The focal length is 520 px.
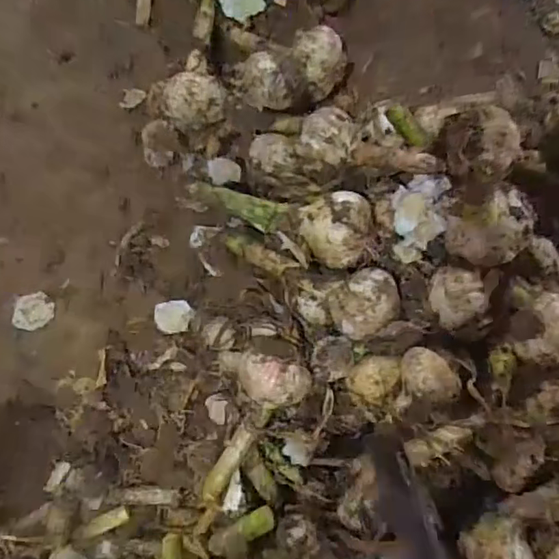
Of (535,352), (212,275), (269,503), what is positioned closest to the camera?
(535,352)

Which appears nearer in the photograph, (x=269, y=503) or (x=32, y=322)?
(x=269, y=503)

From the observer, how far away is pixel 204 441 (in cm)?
45.6

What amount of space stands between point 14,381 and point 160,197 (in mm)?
217

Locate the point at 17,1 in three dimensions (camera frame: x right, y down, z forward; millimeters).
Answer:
(-255, -271, 509)

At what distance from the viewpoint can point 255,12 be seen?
1.635ft

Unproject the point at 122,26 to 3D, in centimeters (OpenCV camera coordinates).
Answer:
(-15.0, -24.2, 50.0)

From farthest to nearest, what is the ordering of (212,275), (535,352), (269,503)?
(212,275) → (269,503) → (535,352)

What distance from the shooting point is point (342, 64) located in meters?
0.466

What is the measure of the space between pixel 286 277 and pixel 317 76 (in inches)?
7.01

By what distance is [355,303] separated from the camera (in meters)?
0.378

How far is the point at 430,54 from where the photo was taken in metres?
0.489

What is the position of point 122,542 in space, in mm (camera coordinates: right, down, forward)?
(-135, 227, 449)

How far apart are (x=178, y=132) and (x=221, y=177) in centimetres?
5.6

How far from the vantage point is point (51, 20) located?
50.7 centimetres

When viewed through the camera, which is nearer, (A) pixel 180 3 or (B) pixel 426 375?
(B) pixel 426 375

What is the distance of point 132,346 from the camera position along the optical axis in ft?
1.550

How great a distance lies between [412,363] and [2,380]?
1.212 ft

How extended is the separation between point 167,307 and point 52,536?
22.0 centimetres

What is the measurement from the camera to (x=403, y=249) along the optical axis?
408mm

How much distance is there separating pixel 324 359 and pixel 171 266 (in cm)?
16.7

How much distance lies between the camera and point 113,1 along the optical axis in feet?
1.645

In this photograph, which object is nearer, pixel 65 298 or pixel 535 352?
pixel 535 352
